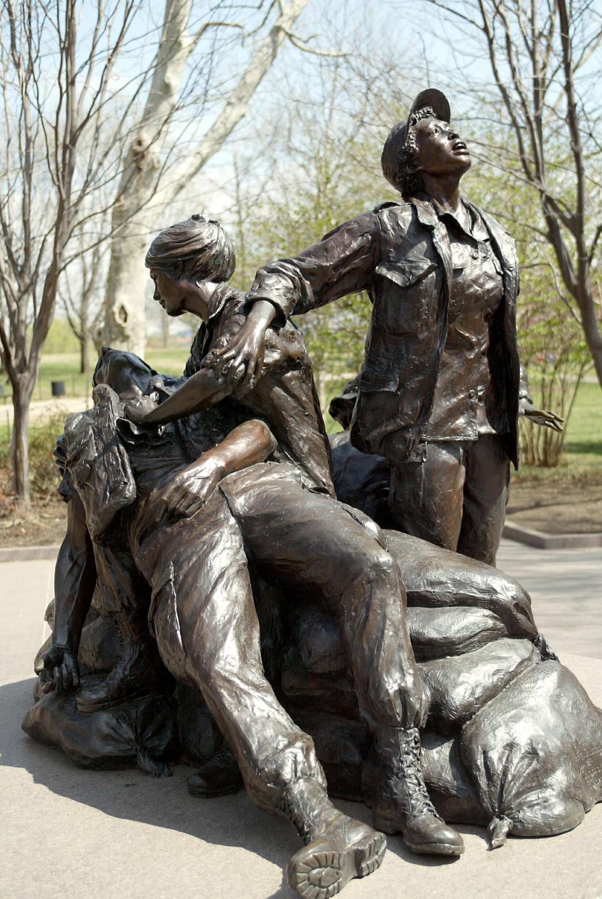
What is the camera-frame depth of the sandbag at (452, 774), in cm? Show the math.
Edges: (427, 732), (465, 824)
True span across the view ≈ 28.9 cm
Apparent span = √((465 − 427)² + (824 − 732)²) = 100 px
Focal length ≈ 990 px
Distance = focal length × true span / apparent span = 990 × 28.9 / 100 = 286.1 cm
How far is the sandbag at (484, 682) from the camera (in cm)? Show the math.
Edges: (429, 693), (541, 659)
True span across the view ≈ 35.7 cm
Apparent span = √((541 − 429)² + (693 − 659)²) = 117 px
Distance = focal length × true span / apparent span = 990 × 35.7 / 117 = 302.1 cm
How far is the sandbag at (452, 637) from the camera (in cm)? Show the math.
Edges: (411, 640), (505, 626)
True span across the view ≈ 30.2 cm
Apparent span = √((505 − 411)² + (640 − 626)²) = 95 px
Distance = focal length × true span / apparent span = 990 × 30.2 / 95 = 314.7 cm
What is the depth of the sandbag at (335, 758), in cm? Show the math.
Edges: (318, 711), (363, 801)
True span across the view ≈ 31.0 cm
Apparent span = √((363 − 318)² + (801 − 711)²) = 101 px
Distance = focal length × true span / apparent span = 990 × 31.0 / 101 = 303.9 cm
